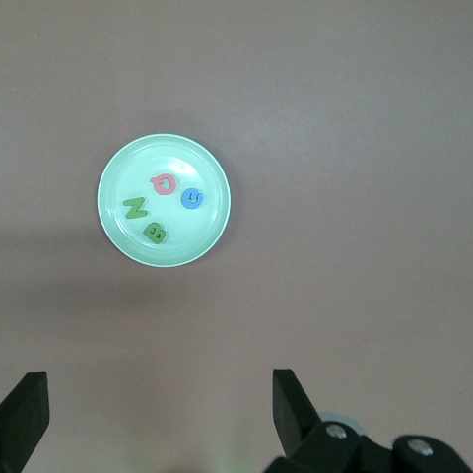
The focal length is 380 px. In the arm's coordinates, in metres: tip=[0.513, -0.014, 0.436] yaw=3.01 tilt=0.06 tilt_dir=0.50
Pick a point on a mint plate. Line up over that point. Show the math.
Mint plate: pixel (197, 239)
Where the gripper would land: (189, 234)
Gap right in the image ≈ 0.013 m
Gap up in the image ≈ -0.007 m
Image right, in the arm's axes = (cos(yaw), sin(yaw)) = (cos(3.01), sin(3.01)) = (-0.991, 0.131)
Image up, in the arm's axes = (-sin(yaw), cos(yaw)) = (-0.131, -0.991)
Move = gap right × image right + gap up × image up = 0.013 × (-0.991, 0.131) + (-0.007) × (-0.131, -0.991) = (-0.012, 0.009) m
Goal = tip + move = (0.513, -0.014) + (-0.012, 0.009) = (0.501, -0.005) m
Length of the move = √((-0.012)² + 0.009²) = 0.015 m
Lined up to begin with (within 0.02 m)? 0.015 < 0.02, so yes
